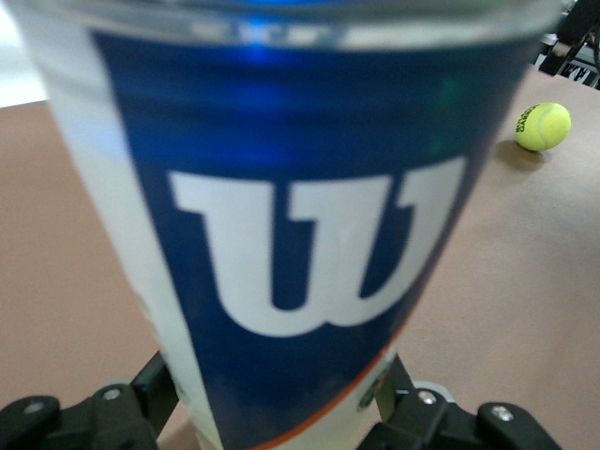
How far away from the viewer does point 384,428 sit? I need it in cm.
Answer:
8.8 centimetres
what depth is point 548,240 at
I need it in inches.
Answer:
14.7 inches
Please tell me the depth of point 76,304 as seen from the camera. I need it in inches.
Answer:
9.0 inches
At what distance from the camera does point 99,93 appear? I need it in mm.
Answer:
70 millimetres
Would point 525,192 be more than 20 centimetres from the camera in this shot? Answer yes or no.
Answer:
yes
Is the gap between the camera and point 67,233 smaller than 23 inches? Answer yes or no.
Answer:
yes
